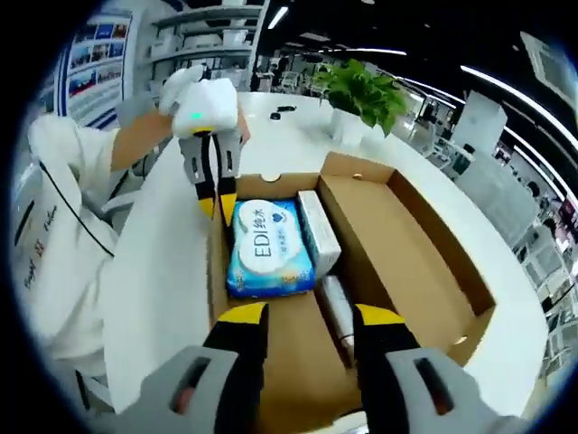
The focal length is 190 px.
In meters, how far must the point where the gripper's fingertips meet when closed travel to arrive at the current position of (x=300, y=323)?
0.108

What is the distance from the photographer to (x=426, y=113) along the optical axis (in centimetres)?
381.1

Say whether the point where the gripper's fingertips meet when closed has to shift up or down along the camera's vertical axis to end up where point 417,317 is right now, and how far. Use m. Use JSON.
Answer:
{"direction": "down", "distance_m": 0.040}

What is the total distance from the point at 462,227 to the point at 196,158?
0.688m

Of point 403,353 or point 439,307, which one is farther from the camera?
point 439,307

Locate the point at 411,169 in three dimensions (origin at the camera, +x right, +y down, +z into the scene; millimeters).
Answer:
(434, -207, 665)

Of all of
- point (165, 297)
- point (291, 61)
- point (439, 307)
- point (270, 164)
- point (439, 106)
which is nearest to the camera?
point (439, 307)

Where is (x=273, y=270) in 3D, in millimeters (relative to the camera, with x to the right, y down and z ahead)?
(-32, 53, 194)

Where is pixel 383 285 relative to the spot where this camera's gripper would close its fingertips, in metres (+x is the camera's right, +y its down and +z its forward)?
(0.065, 0.007, 0.038)

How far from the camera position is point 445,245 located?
0.228 m

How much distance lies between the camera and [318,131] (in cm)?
73.9

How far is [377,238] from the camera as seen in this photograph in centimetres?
21.5

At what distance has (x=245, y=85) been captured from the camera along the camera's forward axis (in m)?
1.819

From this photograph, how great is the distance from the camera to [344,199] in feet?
0.835

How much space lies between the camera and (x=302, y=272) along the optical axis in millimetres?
208

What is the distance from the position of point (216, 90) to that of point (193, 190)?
263 millimetres

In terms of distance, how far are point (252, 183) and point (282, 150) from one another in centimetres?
31.2

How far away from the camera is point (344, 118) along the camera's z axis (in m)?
0.601

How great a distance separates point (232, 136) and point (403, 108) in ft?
1.929

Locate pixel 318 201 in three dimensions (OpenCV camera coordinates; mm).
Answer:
(21, -29, 279)

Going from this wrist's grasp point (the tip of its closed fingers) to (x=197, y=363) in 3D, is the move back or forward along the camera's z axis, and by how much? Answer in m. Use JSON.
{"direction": "back", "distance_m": 0.084}

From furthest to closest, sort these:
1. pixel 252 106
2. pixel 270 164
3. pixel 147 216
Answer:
1. pixel 252 106
2. pixel 270 164
3. pixel 147 216

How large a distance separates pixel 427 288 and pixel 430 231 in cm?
11.4

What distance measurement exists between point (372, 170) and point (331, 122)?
0.455 m

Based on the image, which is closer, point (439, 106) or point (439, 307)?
point (439, 307)

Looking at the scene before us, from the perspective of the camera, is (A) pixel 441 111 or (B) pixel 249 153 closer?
(B) pixel 249 153

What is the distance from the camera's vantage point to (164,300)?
0.626ft
